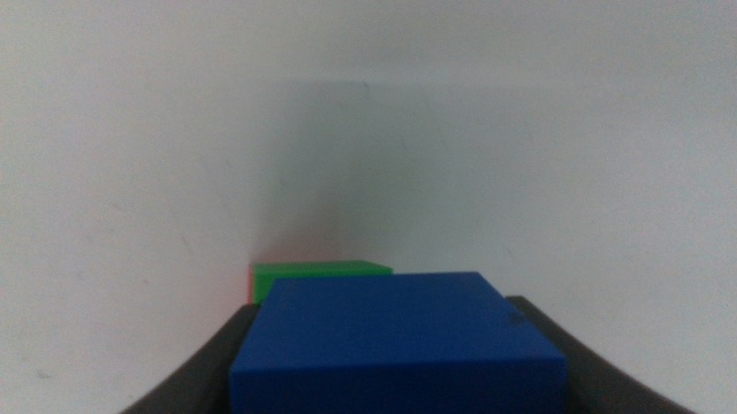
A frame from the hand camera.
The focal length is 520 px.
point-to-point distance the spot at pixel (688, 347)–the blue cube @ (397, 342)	0.321 m
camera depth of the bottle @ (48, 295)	Can't see any bottle
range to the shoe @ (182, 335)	Not in view
